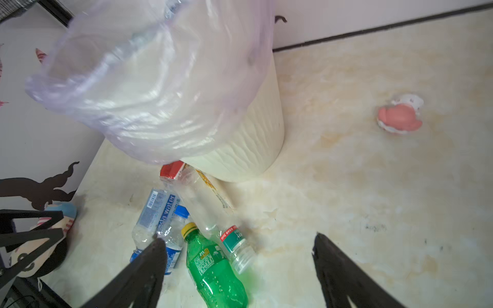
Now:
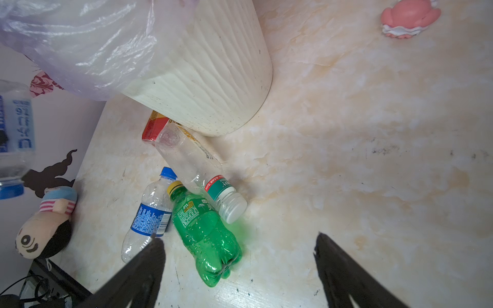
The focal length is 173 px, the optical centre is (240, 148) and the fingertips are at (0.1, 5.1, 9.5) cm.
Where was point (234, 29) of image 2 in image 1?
[265, 117]
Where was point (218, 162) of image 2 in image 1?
[231, 209]
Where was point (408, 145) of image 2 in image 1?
[393, 227]
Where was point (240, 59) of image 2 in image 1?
[264, 135]
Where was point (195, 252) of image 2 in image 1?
[208, 300]
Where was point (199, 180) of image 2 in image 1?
[216, 229]
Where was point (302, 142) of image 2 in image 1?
[307, 205]
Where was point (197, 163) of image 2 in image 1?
[213, 210]
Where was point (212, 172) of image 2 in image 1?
[228, 222]
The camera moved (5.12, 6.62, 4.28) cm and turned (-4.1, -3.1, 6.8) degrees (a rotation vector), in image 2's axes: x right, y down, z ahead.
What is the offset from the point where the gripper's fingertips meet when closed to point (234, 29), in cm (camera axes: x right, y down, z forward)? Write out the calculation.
Match in image 1: (265, 117)
Lens distortion: small
Without the rotation = (265, 117) rotated by (4.1, 3.1, -6.8) degrees = (270, 100)
Disparity in y = 100 - 29 = 71 px
Pixels from centre = 100 - 148 = -48 px
Depth = (focal length * move down - pixels from centre * move ahead) / disparity = (173 * 6.62 - (-48) * 4.28) / 71 = (1145.26 - (-205.44)) / 71 = 1350.7 / 71 = 19.0 cm
Right of the camera: about -0.7 cm
Down from the camera: about -12.3 cm
From the fingertips = (right, down, depth) - fingertips = (-0.7, -12.3, 19.0) - (0.1, 5.1, 9.5) = (-0.8, -17.4, 9.5) cm
Is that point where the fingertips would close? no
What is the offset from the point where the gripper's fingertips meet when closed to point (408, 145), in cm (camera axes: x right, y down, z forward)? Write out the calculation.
Match in image 1: (393, 227)
Lens distortion: small, but non-square pixels can throw off triangulation
Depth: about 20.6 cm
Right of the camera = (x - centre x) * depth / focal length = (408 - 240) * 20.6 / 173 = 20.0 cm
Down from the camera = (y - centre y) * depth / focal length = (145 - 148) * 20.6 / 173 = -0.4 cm
From the fingertips = (right, down, depth) - fingertips = (20.0, -0.4, 20.6) - (0.1, 5.1, 9.5) = (19.9, -5.5, 11.1) cm
Is that point where the fingertips would close? no
